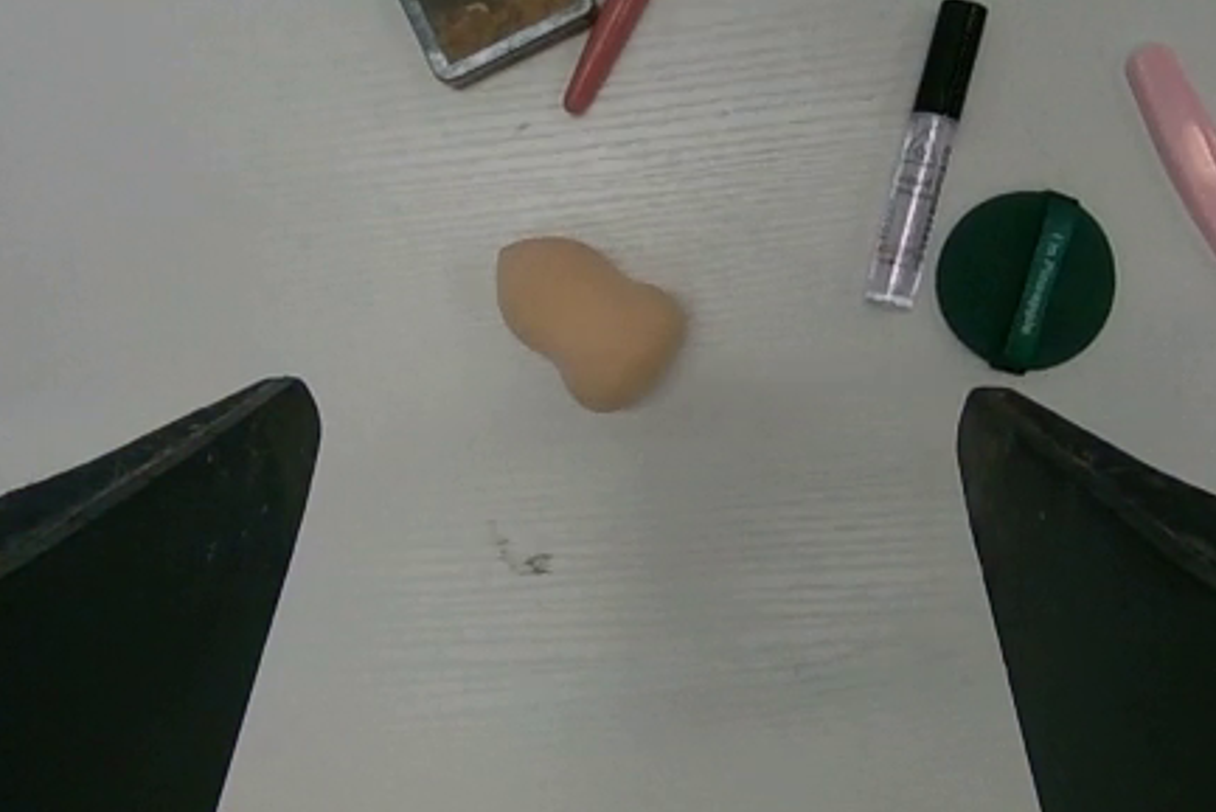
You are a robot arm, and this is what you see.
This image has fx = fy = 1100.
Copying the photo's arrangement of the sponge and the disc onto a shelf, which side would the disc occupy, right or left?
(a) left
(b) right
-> (b) right
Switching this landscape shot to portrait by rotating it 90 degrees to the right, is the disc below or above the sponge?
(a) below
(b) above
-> (a) below
